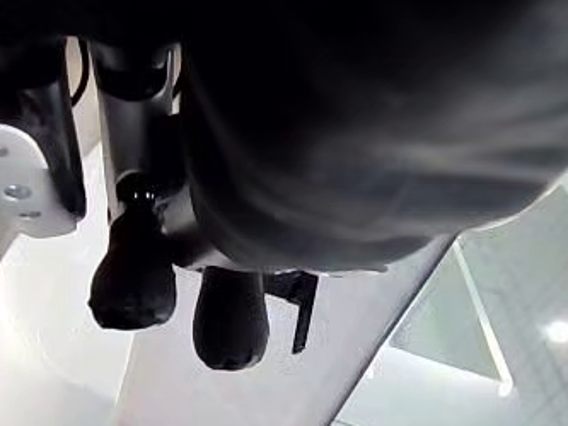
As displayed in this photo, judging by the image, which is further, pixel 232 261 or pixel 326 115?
pixel 232 261

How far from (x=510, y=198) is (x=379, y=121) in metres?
0.024

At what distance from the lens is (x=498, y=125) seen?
0.061m

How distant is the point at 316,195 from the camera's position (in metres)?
0.070

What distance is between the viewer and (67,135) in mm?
101

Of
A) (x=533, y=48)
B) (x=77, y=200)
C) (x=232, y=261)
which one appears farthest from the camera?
(x=77, y=200)

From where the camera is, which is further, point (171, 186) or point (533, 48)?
point (171, 186)

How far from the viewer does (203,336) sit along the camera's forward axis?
114 mm

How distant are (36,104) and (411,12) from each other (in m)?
0.066

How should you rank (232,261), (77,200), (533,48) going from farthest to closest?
(77,200) → (232,261) → (533,48)

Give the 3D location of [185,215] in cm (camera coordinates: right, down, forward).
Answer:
(-2.0, 0.1, 10.1)

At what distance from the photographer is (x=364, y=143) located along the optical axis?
6.4 centimetres

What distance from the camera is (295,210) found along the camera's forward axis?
0.072 metres

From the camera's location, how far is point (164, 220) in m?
0.103

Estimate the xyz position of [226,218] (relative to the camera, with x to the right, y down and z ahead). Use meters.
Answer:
(-0.009, 0.001, 0.078)

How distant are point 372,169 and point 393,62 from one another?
0.046ft

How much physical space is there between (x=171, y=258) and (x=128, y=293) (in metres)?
0.012

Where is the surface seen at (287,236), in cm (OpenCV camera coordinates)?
(0.0, 0.4, 7.8)

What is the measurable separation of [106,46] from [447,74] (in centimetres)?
6.0

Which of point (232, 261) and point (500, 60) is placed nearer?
point (500, 60)

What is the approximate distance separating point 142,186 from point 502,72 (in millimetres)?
73

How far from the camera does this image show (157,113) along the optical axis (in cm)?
10.4

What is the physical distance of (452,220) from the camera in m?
0.078
